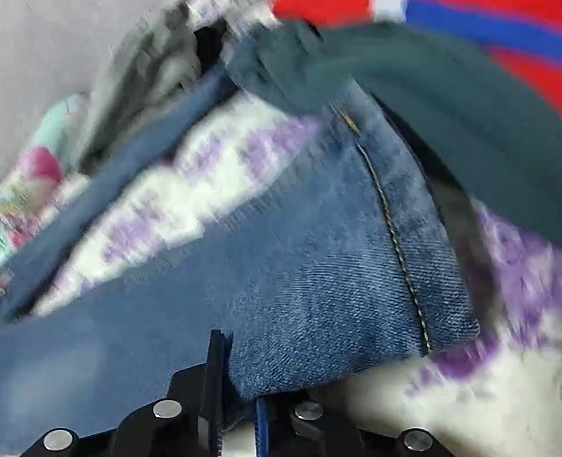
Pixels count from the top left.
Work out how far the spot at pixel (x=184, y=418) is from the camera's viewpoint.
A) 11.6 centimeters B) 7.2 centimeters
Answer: B) 7.2 centimeters
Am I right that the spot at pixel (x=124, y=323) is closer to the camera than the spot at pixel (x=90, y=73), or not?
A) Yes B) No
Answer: A) Yes
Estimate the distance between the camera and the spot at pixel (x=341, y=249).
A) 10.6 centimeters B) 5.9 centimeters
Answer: A) 10.6 centimeters
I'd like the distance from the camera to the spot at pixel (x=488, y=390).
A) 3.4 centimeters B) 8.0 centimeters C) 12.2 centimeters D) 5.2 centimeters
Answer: B) 8.0 centimeters
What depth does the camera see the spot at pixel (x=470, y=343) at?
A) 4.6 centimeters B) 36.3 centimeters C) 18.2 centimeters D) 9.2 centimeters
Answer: D) 9.2 centimeters
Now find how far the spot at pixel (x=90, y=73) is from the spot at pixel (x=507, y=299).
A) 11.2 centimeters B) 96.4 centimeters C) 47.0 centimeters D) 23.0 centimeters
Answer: B) 96.4 centimeters
